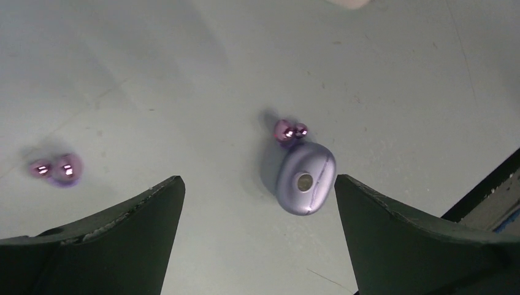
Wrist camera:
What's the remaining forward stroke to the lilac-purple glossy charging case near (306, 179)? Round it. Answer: About 4 cm
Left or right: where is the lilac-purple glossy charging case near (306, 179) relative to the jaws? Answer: Right
